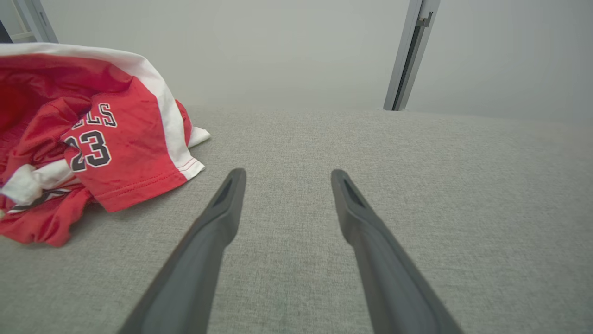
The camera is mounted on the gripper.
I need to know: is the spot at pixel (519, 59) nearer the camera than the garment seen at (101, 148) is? no
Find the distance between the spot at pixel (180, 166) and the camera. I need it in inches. The depth is 9.5 inches.
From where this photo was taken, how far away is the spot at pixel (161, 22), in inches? The depth is 23.4 inches.
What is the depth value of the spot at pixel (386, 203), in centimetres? I'd say 21.3 centimetres.
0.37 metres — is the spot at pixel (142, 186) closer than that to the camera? yes
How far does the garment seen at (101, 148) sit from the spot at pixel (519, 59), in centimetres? Best guess: 91.9 centimetres.
